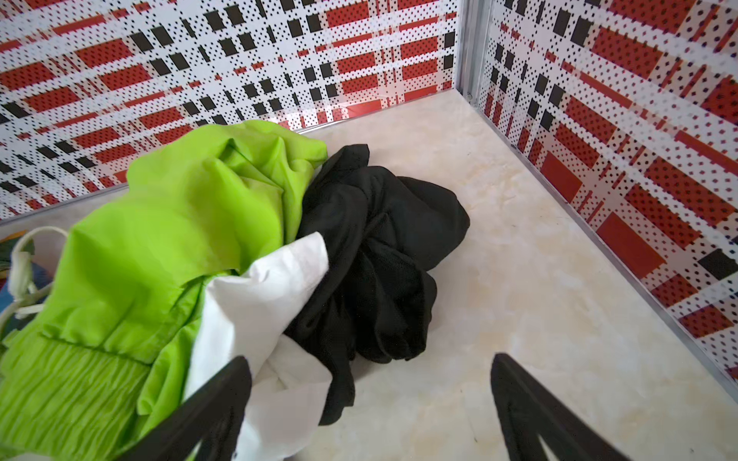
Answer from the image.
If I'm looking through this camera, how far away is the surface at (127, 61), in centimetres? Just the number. 39.0
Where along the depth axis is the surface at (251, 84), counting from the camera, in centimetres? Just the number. 45.5
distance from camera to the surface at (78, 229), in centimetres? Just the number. 15.2
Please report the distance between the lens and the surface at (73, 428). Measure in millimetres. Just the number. 141
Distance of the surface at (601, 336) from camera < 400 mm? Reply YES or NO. YES.
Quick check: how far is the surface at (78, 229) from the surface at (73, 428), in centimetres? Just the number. 10.2
